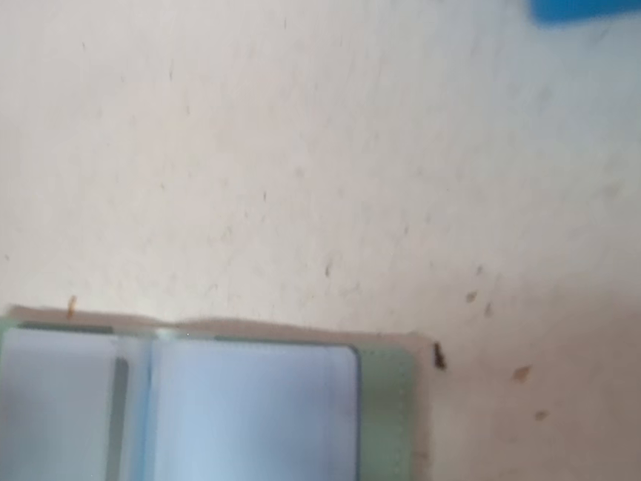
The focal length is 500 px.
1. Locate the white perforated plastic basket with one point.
not in the image
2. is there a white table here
yes
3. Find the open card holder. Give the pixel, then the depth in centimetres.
54,453, 14.9 centimeters
